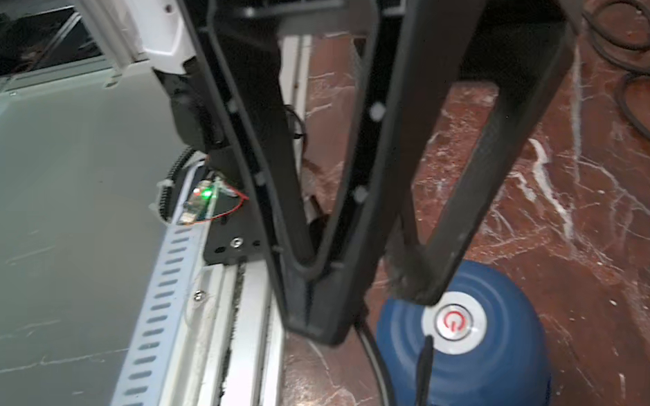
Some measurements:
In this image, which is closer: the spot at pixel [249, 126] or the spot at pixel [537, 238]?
spot at pixel [249, 126]
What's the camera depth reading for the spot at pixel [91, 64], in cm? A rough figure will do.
79
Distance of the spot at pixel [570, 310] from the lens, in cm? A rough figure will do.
32
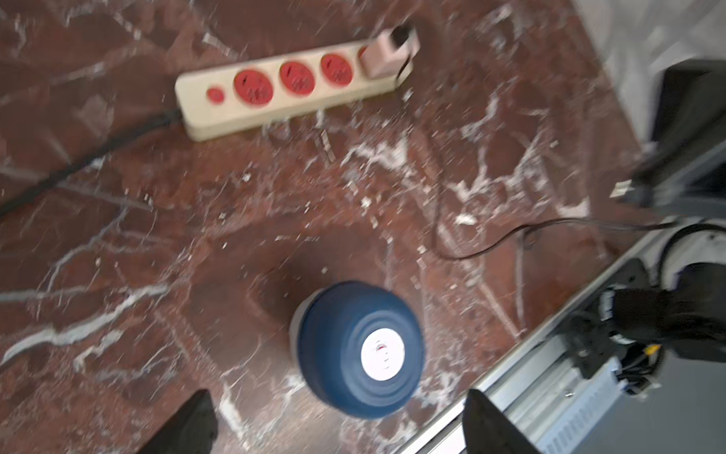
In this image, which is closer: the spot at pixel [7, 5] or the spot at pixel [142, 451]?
spot at pixel [142, 451]
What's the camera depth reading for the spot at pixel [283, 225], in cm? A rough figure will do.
33
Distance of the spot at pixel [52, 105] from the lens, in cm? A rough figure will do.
26
